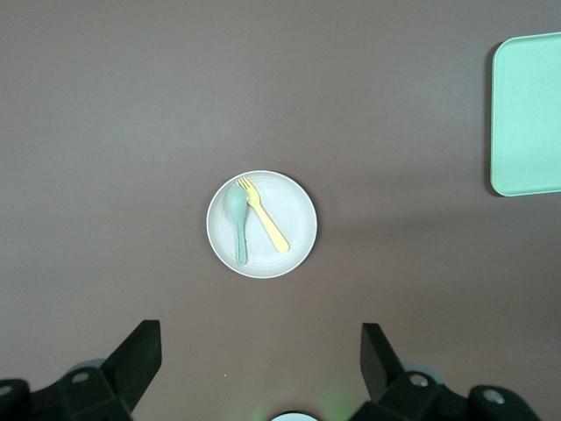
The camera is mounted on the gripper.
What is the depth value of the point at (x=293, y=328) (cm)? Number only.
67.6
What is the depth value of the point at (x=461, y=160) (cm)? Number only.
60.6
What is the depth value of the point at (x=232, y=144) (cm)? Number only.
60.9
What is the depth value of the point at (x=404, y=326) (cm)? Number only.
66.9
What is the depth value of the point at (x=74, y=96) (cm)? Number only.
59.6
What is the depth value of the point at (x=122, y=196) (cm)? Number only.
63.0
